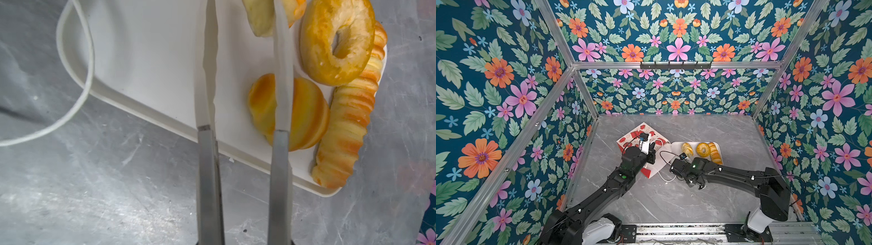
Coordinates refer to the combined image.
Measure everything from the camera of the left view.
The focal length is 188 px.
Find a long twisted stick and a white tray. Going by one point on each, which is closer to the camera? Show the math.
Long twisted stick: pixel (344, 130), depth ≈ 21.6 cm
White tray: pixel (151, 52), depth ≈ 14.9 cm
Comparison: 14.9 < 21.6
Closer: white tray
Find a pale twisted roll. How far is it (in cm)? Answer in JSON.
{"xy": [256, 14], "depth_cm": 12.5}
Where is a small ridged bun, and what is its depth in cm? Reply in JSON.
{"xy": [303, 115], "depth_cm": 16.2}
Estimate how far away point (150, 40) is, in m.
0.147
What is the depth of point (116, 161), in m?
0.149
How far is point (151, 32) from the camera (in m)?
0.147
